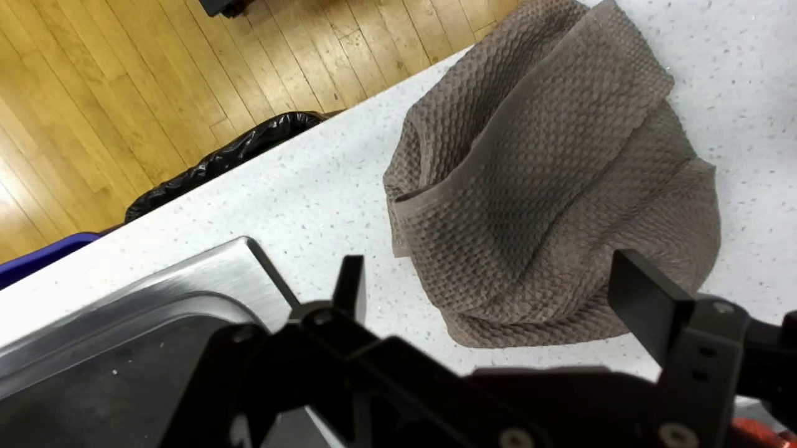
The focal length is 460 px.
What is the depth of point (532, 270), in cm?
24.3
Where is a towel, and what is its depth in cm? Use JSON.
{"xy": [546, 175], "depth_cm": 23.6}
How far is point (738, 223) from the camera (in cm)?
28.5
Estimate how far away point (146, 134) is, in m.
1.287
